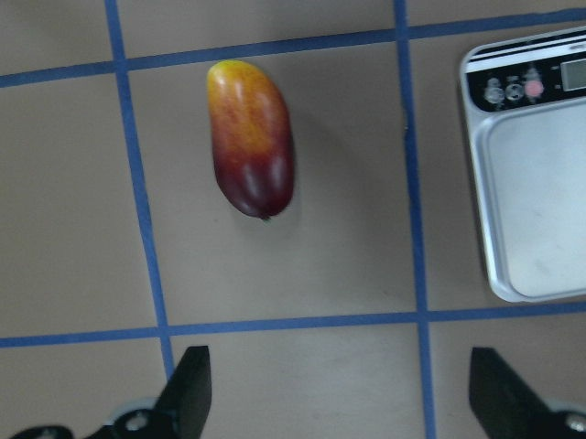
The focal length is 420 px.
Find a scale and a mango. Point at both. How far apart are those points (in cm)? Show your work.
Scale: pixel (541, 211), depth ≈ 33.2 cm
Mango: pixel (252, 138), depth ≈ 30.8 cm
Difference in the image plane ≈ 23.0 cm
Depth difference = 33.2 − 30.8 = 2.4 cm
Distance = √(difference in the image plane² + depth difference²) = √(23.0² + 2.4²) = 23.1 cm
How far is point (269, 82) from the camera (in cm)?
32.3
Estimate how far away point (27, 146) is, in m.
0.366
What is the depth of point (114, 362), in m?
0.393
